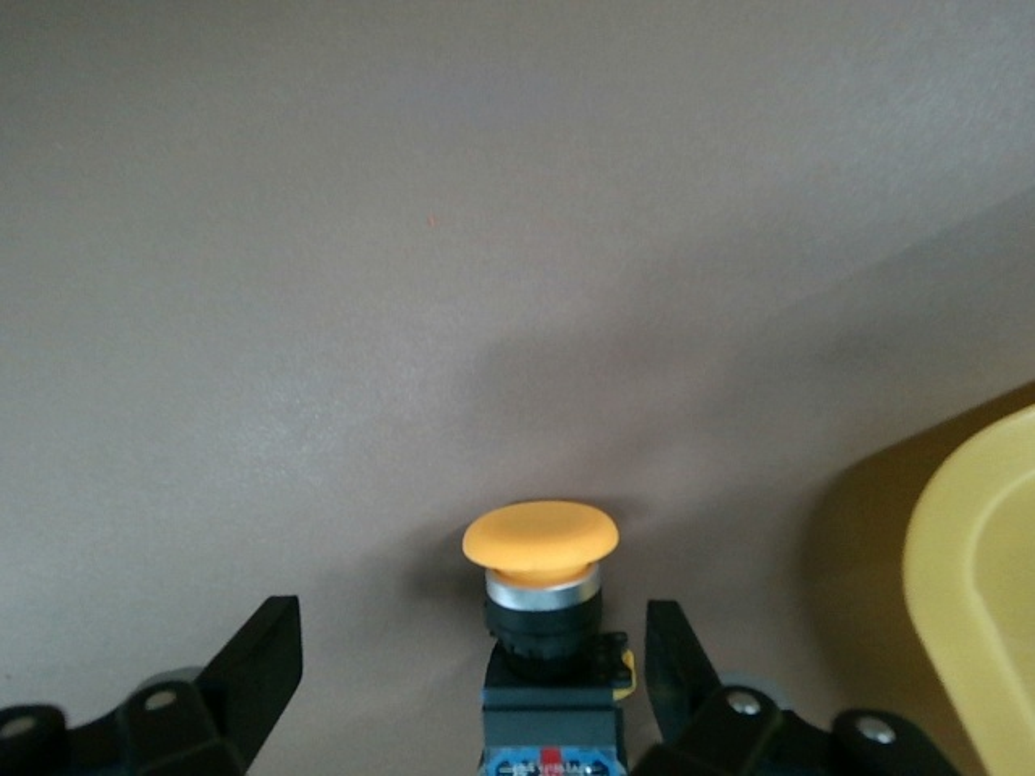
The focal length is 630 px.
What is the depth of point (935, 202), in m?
0.161
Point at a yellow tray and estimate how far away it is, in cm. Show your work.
Pixel: (967, 565)
Edge pixels: (969, 440), (969, 734)
Size in the image = 734 - 440 = 294 px
Actual size ~ 6.8 cm
Depth = focal length * actual size / size in the image = 630 * 6.8 / 294 = 14.6 cm
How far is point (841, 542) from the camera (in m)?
0.167
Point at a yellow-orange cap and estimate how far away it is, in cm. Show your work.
Pixel: (537, 542)
Edge pixels: (463, 544), (616, 544)
Size in the image = 616 - 463 = 153 px
Actual size ~ 3.7 cm
Depth = focal length * actual size / size in the image = 630 * 3.7 / 153 = 15.2 cm
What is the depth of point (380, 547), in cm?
18.3
